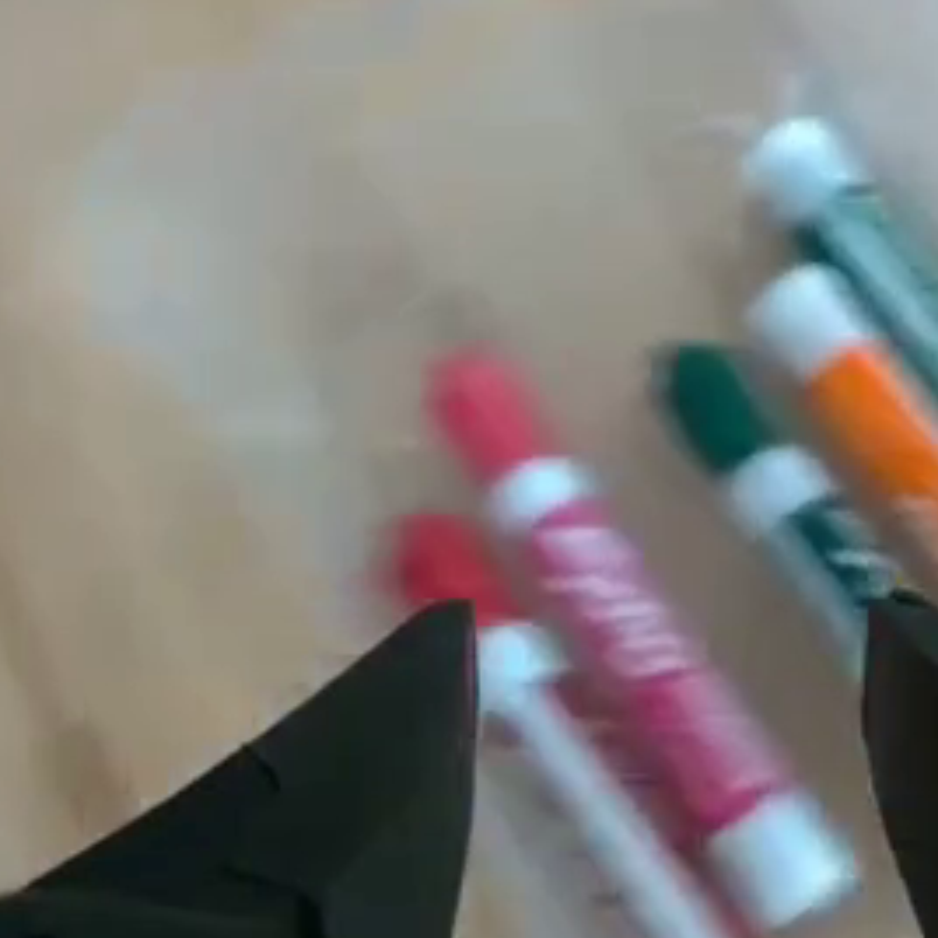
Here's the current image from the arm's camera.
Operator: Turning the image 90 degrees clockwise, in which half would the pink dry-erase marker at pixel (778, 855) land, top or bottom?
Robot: bottom
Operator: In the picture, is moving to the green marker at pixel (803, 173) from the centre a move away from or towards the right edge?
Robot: towards
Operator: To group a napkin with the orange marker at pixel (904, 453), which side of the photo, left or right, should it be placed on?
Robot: right
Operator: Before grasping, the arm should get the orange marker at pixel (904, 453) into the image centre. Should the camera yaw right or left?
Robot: right
